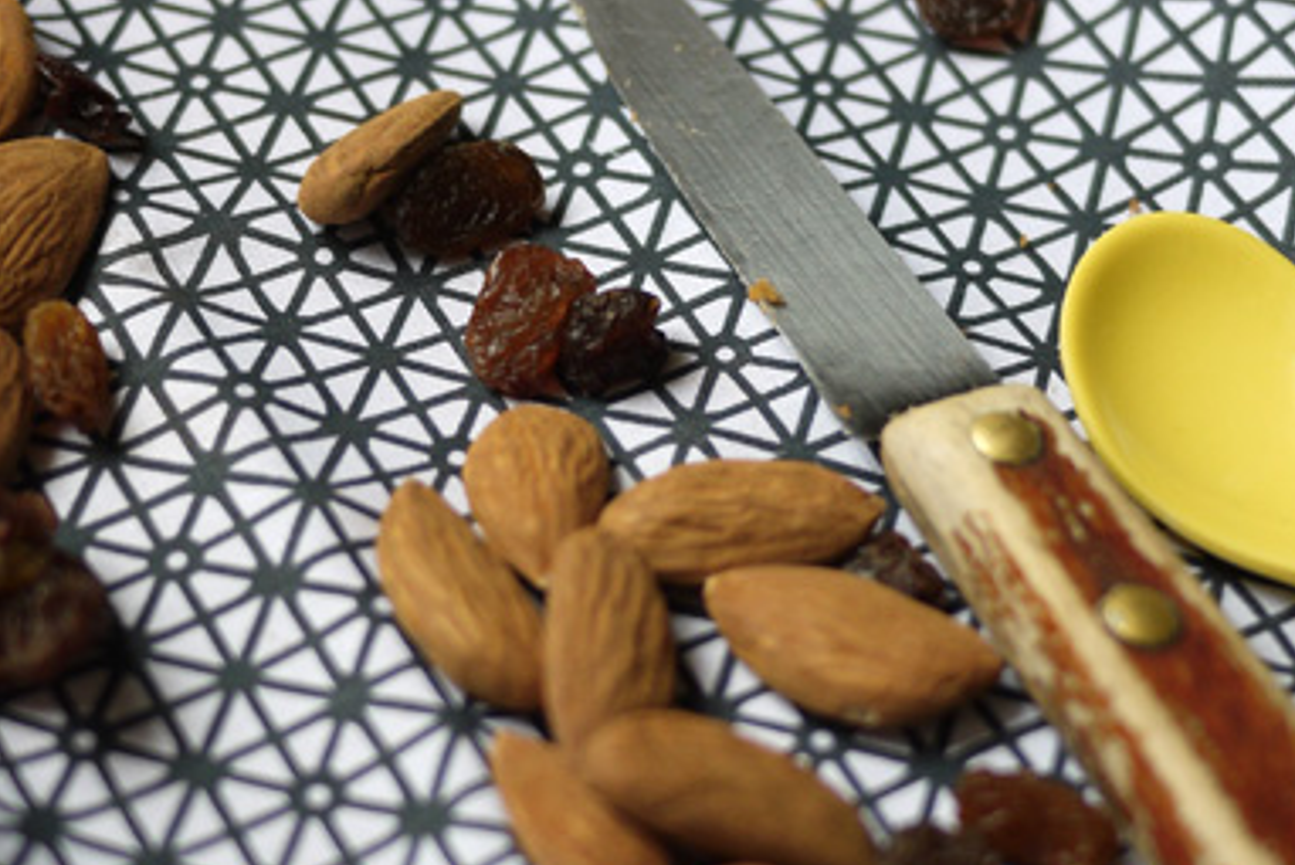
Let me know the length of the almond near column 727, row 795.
2.5cm.
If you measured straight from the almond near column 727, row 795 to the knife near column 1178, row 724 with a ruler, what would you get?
3.6cm.
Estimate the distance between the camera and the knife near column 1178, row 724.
23.7cm.
